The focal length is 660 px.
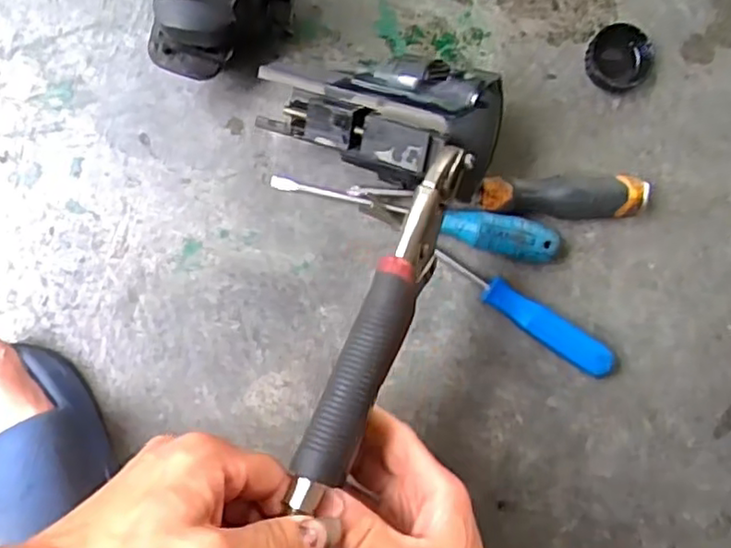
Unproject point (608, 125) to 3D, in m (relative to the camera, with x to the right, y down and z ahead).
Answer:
(0.172, -0.105, 0.465)

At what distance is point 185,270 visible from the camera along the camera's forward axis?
0.455 m

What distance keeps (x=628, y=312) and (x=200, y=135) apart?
0.325 m

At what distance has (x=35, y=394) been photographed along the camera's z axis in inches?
16.44

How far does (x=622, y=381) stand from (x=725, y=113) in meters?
0.205

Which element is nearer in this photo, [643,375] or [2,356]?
[2,356]

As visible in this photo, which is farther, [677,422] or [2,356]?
[677,422]

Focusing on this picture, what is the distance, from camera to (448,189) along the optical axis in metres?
0.355

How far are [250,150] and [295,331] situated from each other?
5.11 inches

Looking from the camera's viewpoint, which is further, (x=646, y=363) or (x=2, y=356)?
(x=646, y=363)

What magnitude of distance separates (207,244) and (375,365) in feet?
0.610

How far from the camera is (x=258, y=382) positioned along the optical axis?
18.08 inches

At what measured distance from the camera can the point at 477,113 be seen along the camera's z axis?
14.95 inches

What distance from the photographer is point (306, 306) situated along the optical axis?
462mm

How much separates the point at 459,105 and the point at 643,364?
0.233 metres

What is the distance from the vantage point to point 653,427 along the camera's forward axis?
0.465 meters

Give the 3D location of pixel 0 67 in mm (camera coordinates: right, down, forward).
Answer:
(-249, -141, 449)

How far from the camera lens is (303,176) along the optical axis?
0.458 meters

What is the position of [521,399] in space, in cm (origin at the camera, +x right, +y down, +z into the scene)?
(11.0, 8.8, 46.5)

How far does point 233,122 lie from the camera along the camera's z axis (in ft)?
1.500

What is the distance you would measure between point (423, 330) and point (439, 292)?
2.9 centimetres
